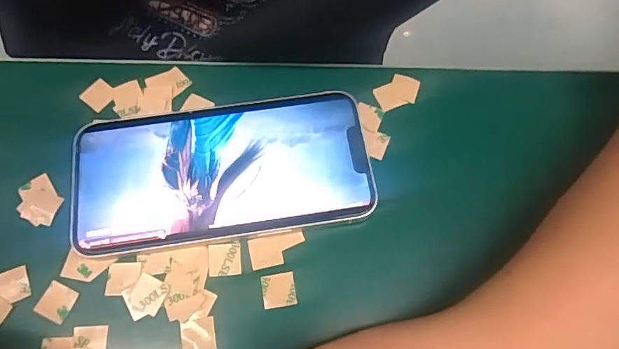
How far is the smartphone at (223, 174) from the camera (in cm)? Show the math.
Opposite edges: (70, 197), (368, 155)
True size parallel to the image plane ≈ 15.1 cm
Size in pixels = sqrt((368 - 70)^2 + (197 - 155)^2) = 301 px
Focal length ≈ 460 px
Distance = focal length * true size / size in pixels = 460 * 15.1 / 301 = 23.1 cm
